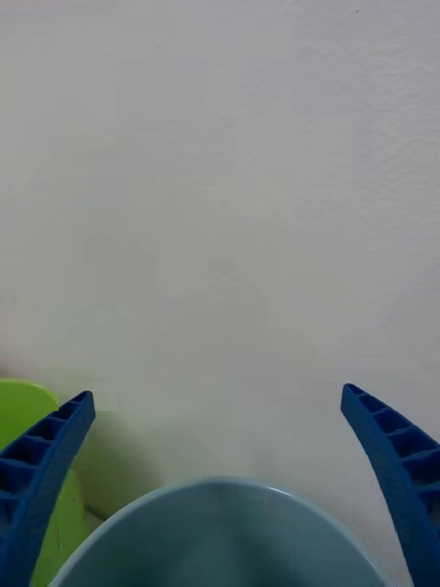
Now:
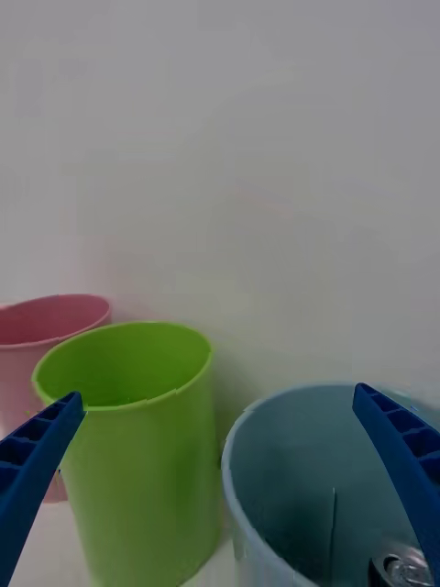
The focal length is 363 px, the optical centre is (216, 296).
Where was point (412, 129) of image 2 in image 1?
[289, 147]
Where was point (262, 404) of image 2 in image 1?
[105, 528]
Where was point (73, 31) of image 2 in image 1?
out of view
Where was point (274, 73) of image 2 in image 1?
[112, 58]
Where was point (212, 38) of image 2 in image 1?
out of view
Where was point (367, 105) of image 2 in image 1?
[230, 111]
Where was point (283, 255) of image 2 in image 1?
[151, 298]
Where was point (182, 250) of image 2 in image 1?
[38, 284]
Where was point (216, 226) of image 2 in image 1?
[71, 257]
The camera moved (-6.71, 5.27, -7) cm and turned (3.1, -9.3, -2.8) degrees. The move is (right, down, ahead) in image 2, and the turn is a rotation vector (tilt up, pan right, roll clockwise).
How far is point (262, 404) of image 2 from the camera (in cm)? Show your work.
Same point in image 1: (105, 528)
Lens distortion: too large to triangulate
Depth by eye ≈ 25.7 cm
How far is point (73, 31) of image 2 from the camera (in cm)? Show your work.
Same point in image 1: out of view, so can't triangulate
Depth by eye ≈ 41.3 cm
